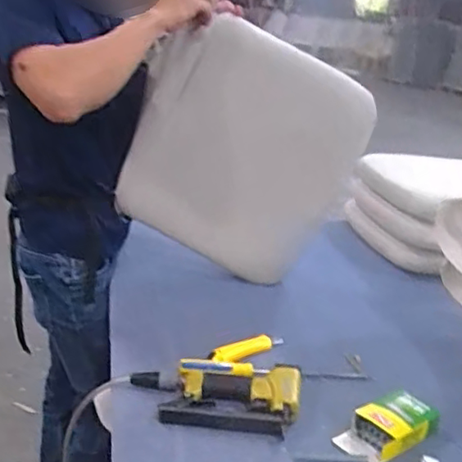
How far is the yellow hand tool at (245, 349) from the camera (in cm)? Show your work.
Opposite edges: (209, 359), (282, 338)
Real size parallel to the image plane: about 12.9 cm
Apparent size = sqrt((282 - 209)^2 + (359 - 338)^2) = 76 px
Focal length: about 590 px
Depth = focal length * real size / apparent size = 590 * 12.9 / 76 = 100.1 cm
